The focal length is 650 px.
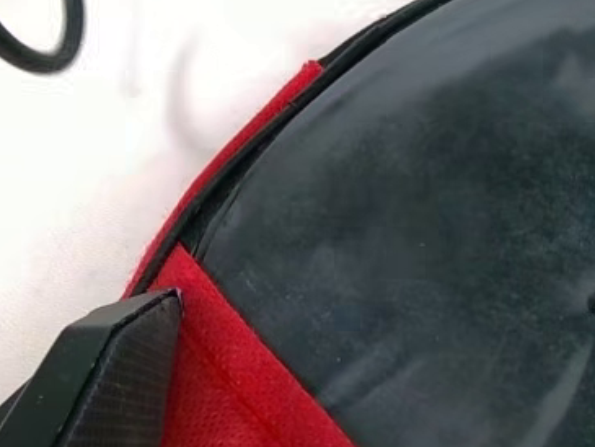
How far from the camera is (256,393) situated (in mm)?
95

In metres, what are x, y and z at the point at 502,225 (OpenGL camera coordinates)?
(0.035, 0.000, -0.109)

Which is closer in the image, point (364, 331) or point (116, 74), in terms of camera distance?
point (364, 331)

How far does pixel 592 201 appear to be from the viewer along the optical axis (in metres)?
0.108

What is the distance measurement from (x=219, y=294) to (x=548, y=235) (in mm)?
56

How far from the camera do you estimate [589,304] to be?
0.099 meters

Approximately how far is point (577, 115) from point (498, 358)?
0.049 metres

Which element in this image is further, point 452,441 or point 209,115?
point 209,115

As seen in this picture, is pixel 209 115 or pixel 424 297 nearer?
pixel 424 297

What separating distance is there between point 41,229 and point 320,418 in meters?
0.082

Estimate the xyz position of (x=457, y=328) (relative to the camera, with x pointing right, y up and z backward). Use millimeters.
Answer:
(26, -17, -101)

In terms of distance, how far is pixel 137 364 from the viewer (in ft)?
0.269

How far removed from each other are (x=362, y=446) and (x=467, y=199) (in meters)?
0.046

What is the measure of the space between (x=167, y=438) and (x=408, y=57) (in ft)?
0.274

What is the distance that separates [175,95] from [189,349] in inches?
3.12

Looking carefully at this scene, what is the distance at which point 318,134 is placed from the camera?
0.123 m

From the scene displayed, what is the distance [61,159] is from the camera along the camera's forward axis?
0.153 meters

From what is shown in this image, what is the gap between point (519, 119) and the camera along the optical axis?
0.387 ft

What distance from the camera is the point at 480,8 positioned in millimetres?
132

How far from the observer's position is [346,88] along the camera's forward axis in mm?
127

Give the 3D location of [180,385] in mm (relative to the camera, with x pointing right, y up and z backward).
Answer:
(-18, -25, -98)
